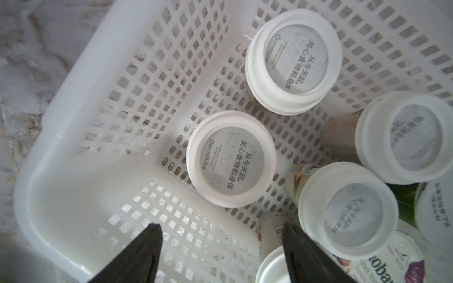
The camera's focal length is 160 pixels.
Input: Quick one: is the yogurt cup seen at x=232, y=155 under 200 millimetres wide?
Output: yep
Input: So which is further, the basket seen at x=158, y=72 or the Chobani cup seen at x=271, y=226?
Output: Chobani cup
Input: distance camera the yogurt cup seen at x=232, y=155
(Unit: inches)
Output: 4.7
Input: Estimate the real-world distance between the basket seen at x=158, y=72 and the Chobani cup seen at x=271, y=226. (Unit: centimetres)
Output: 18.1
